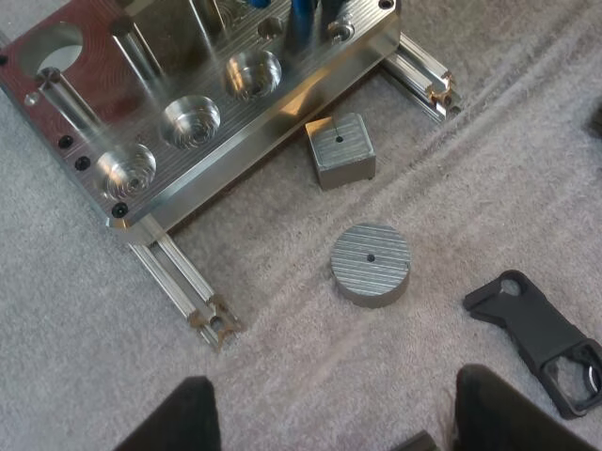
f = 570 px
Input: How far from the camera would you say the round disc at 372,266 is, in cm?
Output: Somewhere near 35.4cm.
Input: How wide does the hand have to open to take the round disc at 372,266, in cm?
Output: I'd say 4.9cm.
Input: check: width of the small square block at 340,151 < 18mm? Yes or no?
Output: No.
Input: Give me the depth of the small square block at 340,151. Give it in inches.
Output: Its depth is about 15.2in.
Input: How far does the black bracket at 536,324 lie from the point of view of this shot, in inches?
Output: It's about 13.5in away.
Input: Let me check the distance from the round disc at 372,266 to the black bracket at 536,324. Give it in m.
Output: Looks like 0.103m.
